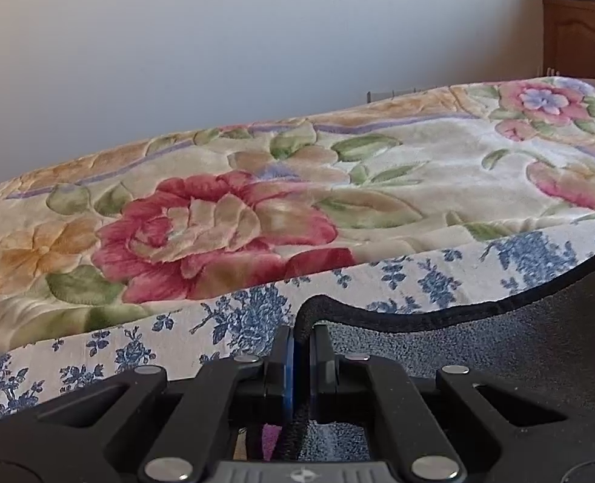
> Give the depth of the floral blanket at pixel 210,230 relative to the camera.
Approx. 47 centimetres
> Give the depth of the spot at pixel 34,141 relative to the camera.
Approx. 131 centimetres
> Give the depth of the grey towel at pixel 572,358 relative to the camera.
Approx. 18 centimetres
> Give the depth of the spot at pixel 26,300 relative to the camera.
Approx. 38 centimetres
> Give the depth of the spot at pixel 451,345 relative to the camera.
Approx. 20 centimetres
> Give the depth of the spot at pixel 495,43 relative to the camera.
Approx. 143 centimetres
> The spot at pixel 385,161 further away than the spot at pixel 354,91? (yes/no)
No
